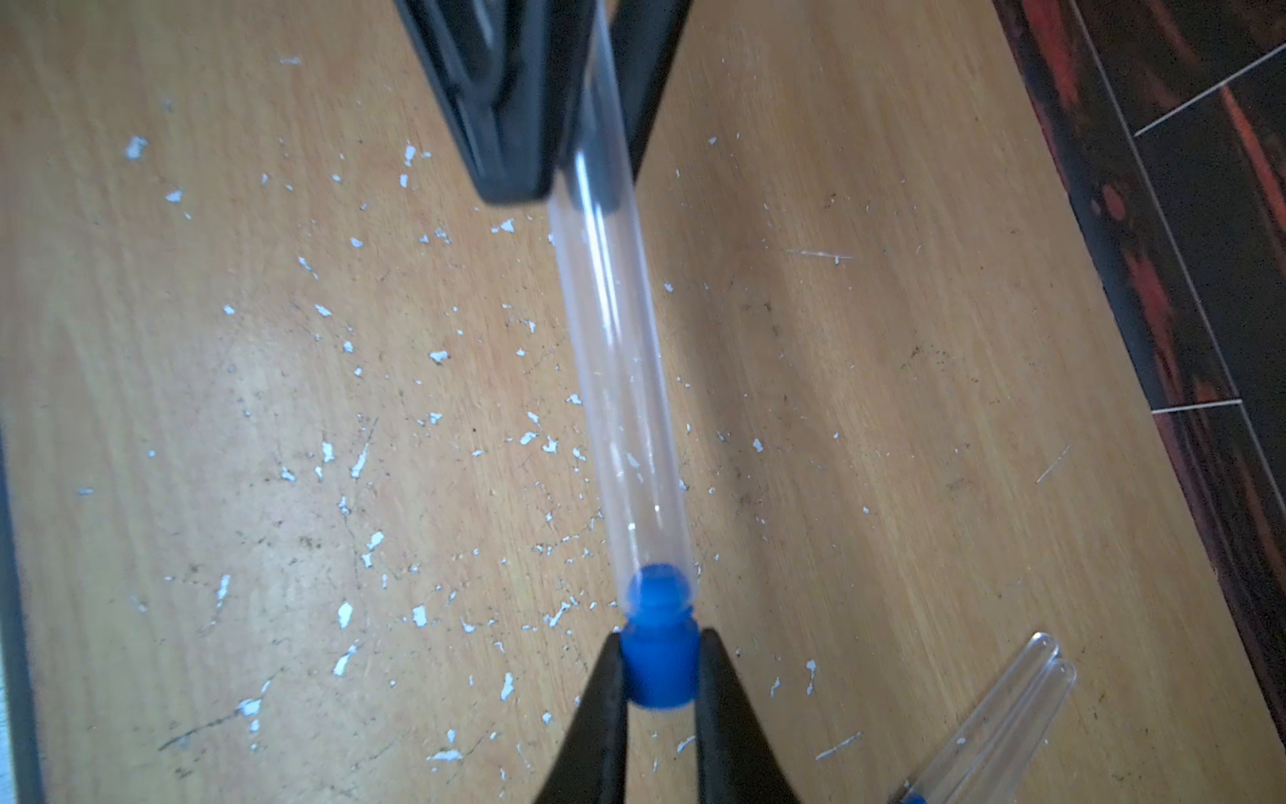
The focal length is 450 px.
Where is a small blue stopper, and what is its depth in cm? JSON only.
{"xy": [662, 671], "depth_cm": 8.4}
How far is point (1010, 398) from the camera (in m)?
0.341
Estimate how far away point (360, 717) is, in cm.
18.7
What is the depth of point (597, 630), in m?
0.221
